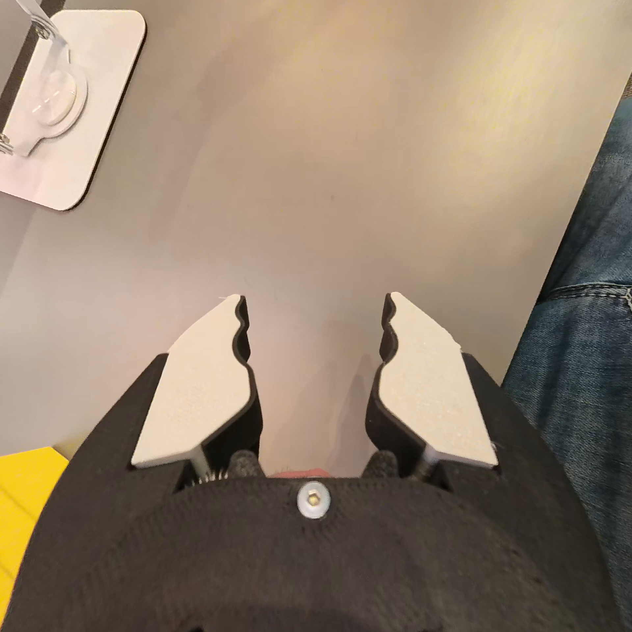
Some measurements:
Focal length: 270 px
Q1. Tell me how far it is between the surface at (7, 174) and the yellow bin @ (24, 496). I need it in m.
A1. 0.349

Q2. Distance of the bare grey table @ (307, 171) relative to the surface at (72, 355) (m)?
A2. 0.279

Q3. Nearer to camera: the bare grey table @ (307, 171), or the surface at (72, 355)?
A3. bare grey table @ (307, 171)

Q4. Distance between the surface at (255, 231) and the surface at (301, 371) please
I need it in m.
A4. 0.119

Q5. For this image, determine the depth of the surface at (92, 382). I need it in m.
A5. 0.245

